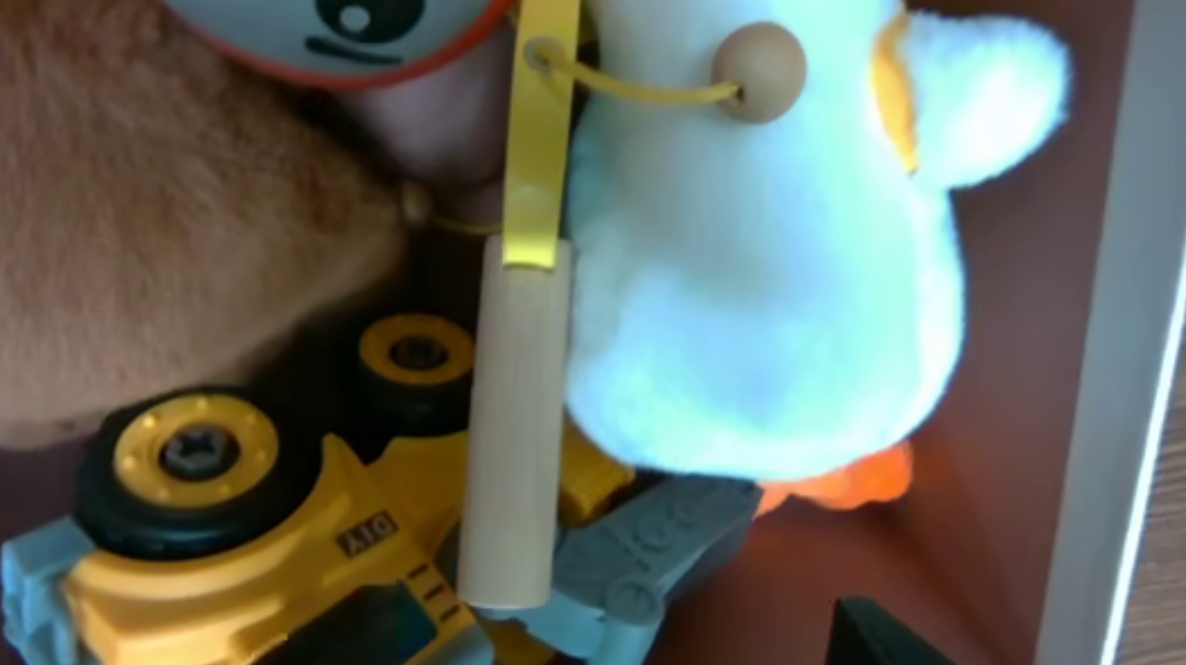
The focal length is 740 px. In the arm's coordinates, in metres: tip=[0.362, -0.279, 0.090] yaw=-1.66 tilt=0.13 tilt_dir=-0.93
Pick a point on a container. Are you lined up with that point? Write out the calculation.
Container: pixel (1157, 292)
Where the gripper would land: (590, 462)
Gap right in the image ≈ 0.070 m
Gap up in the image ≈ 0.040 m
Image right, in the arm's axes = (cos(yaw), sin(yaw)) = (cos(-1.66), sin(-1.66)) = (-0.089, -0.996)
Image up, in the arm's axes = (-sin(yaw), cos(yaw)) = (0.996, -0.089)
Move = gap right · image right + gap up · image up = 0.070 · (-0.089, -0.996) + 0.040 · (0.996, -0.089) = (0.034, -0.073) m
Target = tip + move = (0.362, -0.279) + (0.034, -0.073) = (0.396, -0.352) m
Distance to move = √(0.034² + (-0.073)²) = 0.081 m
Lined up (within 0.02 m)? 0.081 ≥ 0.02, so no
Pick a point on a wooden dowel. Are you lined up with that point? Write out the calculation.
Wooden dowel: pixel (505, 442)
Where the gripper would land: (590, 462)
Gap right in the image ≈ -0.014 m
Gap up in the image ≈ 0.014 m
Image right, in the arm's axes = (cos(yaw), sin(yaw)) = (cos(-1.66), sin(-1.66)) = (-0.089, -0.996)
Image up, in the arm's axes = (-sin(yaw), cos(yaw)) = (0.996, -0.089)
Move = gap right · image right + gap up · image up = -0.014 · (-0.089, -0.996) + 0.014 · (0.996, -0.089) = (0.015, 0.013) m
Target = tip + move = (0.362, -0.279) + (0.015, 0.013) = (0.377, -0.266) m
Distance to move = √(0.015² + 0.013²) = 0.01985 m
Lined up (within 0.02 m)? 0.01985 < 0.02, so yes
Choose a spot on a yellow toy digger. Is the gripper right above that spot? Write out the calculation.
Yellow toy digger: pixel (229, 553)
Where the gripper would land: (590, 462)
Gap right in the image ≈ -0.054 m
Gap up in the image ≈ 0.001 m
Image right, in the arm's axes = (cos(yaw), sin(yaw)) = (cos(-1.66), sin(-1.66)) = (-0.089, -0.996)
Image up, in the arm's axes = (-sin(yaw), cos(yaw)) = (0.996, -0.089)
Move = gap right · image right + gap up · image up = -0.054 · (-0.089, -0.996) + 0.001 · (0.996, -0.089) = (0.006, 0.054) m
Target = tip + move = (0.362, -0.279) + (0.006, 0.054) = (0.368, -0.225) m
Distance to move = √(0.006² + 0.054²) = 0.054 m
Lined up (within 0.02 m)? 0.054 ≥ 0.02, so no
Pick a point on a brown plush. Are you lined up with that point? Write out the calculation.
Brown plush: pixel (93, 222)
Where the gripper would land: (590, 462)
Gap right in the image ≈ -0.064 m
Gap up in the image ≈ 0.049 m
Image right, in the arm's axes = (cos(yaw), sin(yaw)) = (cos(-1.66), sin(-1.66)) = (-0.089, -0.996)
Image up, in the arm's axes = (-sin(yaw), cos(yaw)) = (0.996, -0.089)
Move = gap right · image right + gap up · image up = -0.064 · (-0.089, -0.996) + 0.049 · (0.996, -0.089) = (0.054, 0.059) m
Target = tip + move = (0.362, -0.279) + (0.054, 0.059) = (0.416, -0.220) m
Distance to move = √(0.054² + 0.059²) = 0.080 m
Lined up (within 0.02 m)? 0.080 ≥ 0.02, so no
